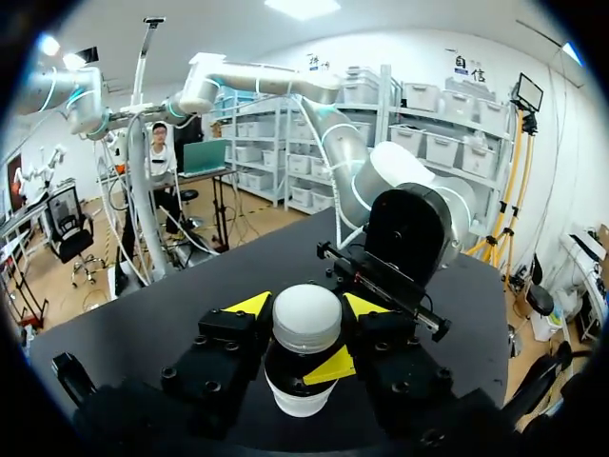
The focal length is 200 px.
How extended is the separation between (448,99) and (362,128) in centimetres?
88.3

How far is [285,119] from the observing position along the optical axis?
2402 millimetres

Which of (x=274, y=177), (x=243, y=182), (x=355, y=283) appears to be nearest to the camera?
(x=355, y=283)

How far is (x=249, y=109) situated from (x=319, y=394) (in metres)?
3.496

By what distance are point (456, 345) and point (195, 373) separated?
1.293ft

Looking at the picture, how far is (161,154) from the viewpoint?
1641 mm

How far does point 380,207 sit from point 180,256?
4.617 feet

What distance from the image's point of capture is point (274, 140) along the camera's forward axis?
255.4cm

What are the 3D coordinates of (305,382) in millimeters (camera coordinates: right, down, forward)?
(-2, 101, 98)

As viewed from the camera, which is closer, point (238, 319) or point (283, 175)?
point (238, 319)

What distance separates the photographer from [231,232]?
2.084 m

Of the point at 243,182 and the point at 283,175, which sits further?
the point at 243,182

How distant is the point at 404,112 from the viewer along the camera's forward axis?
55.42 inches

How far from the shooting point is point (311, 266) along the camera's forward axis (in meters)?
0.454

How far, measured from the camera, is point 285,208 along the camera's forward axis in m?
2.713

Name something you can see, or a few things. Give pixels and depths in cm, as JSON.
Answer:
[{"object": "cap", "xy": [306, 319], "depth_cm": 8.9}]

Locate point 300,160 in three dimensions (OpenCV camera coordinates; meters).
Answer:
(-0.102, -0.772, 2.362)

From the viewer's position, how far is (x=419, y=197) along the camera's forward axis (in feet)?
0.408
